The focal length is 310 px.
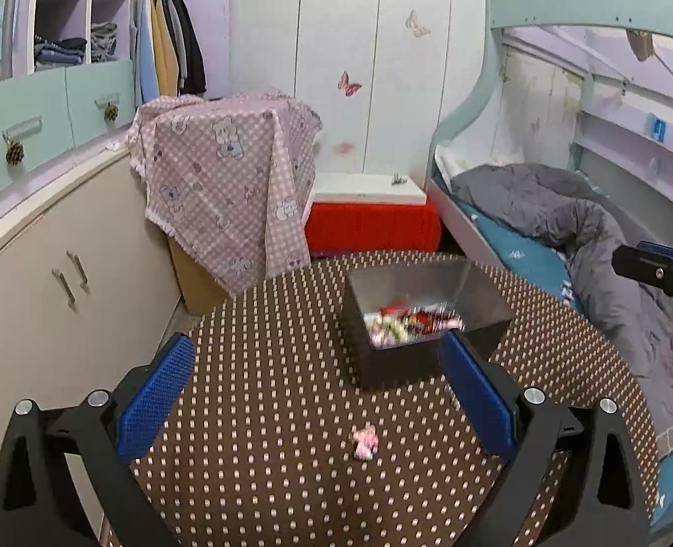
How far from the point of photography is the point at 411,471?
0.638 feet

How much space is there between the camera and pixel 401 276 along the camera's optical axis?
0.301m

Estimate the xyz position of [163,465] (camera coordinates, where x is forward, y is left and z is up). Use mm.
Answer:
(174, 128, -152)

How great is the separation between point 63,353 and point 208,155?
0.683m

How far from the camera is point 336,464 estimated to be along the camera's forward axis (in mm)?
199

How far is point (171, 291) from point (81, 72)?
0.870 m

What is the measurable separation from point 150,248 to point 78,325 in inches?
16.97

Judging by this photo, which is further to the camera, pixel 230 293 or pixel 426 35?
pixel 426 35

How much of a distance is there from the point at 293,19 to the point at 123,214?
1.194m

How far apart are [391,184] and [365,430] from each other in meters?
1.424

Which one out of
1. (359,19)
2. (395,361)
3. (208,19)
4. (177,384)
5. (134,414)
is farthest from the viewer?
(359,19)

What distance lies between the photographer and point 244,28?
42.68 inches

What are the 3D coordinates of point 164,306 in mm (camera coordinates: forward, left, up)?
(1022, 643, -133)

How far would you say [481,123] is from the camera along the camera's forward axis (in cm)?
146.1

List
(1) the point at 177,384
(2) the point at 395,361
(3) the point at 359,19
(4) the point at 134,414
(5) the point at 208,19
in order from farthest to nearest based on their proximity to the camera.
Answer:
1. (3) the point at 359,19
2. (5) the point at 208,19
3. (2) the point at 395,361
4. (1) the point at 177,384
5. (4) the point at 134,414

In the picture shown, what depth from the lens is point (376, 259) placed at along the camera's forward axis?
420 millimetres

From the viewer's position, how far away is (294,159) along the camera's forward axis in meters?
1.143

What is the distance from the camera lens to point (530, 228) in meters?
1.047

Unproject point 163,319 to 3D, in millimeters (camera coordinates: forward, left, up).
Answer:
(1016, 646, -187)

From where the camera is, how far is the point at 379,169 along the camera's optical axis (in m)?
1.621

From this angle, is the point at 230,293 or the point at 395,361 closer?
the point at 395,361

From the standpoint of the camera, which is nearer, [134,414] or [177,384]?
[134,414]

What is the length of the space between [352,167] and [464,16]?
111.1 cm
